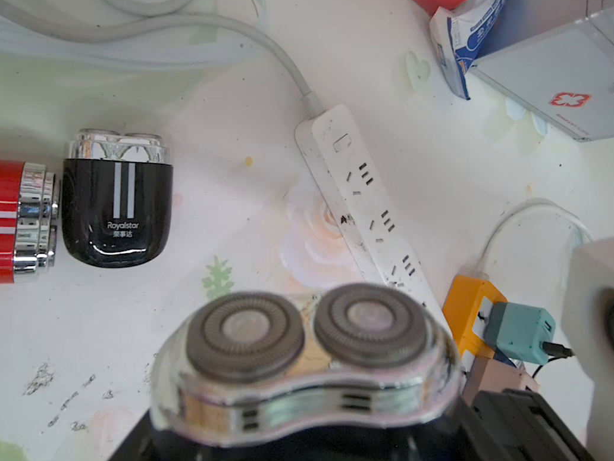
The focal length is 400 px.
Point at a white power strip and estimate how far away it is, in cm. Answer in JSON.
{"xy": [328, 137], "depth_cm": 29.7}
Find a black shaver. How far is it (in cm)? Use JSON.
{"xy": [118, 167], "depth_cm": 21.4}
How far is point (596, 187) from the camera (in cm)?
56.3
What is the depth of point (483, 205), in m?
0.429
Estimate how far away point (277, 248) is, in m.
0.298
